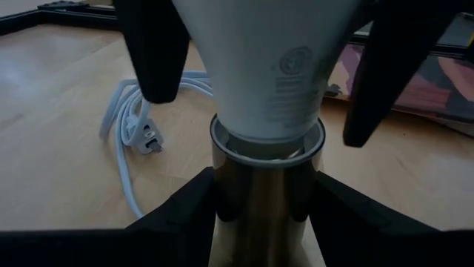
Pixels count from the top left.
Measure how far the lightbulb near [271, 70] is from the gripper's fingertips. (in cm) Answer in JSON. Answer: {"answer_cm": 6.6}
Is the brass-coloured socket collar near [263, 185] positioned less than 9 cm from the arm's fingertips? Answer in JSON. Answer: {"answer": true}
